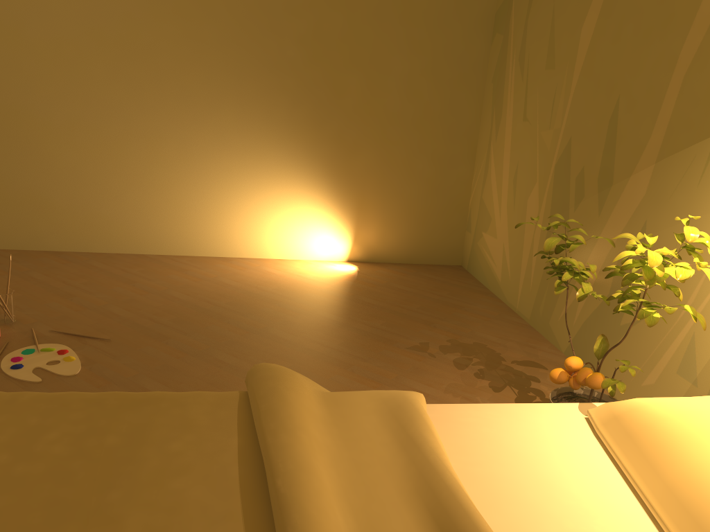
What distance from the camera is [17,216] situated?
160 inches

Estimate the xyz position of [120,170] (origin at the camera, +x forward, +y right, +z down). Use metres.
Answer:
(4.09, -1.56, -0.63)

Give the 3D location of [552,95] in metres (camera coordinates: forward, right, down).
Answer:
(3.37, 1.09, -0.93)

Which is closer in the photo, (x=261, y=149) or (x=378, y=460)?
(x=378, y=460)

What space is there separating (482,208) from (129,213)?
243 cm

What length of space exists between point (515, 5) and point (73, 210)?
3.18 metres

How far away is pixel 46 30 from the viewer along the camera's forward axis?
12.4 ft

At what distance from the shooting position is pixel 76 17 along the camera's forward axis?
3.80 metres

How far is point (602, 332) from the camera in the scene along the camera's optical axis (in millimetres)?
2835

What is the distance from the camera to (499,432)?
161cm

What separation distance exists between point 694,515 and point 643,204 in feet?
5.39

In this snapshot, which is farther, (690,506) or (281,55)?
(281,55)

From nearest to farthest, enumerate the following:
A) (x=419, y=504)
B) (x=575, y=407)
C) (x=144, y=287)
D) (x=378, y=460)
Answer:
1. (x=419, y=504)
2. (x=378, y=460)
3. (x=575, y=407)
4. (x=144, y=287)

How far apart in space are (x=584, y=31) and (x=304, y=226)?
2.20 metres

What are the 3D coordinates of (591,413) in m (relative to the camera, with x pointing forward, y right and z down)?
(1.69, 0.65, 0.41)

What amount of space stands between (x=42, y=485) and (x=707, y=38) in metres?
2.51

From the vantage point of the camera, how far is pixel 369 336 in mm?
3179

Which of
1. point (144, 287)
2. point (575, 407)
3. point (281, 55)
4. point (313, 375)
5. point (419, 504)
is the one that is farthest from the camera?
point (281, 55)

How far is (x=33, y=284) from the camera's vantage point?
3509 mm

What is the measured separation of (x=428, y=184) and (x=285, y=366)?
218cm

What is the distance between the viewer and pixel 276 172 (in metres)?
4.27

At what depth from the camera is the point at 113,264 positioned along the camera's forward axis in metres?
4.00

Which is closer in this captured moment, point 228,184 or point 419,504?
point 419,504
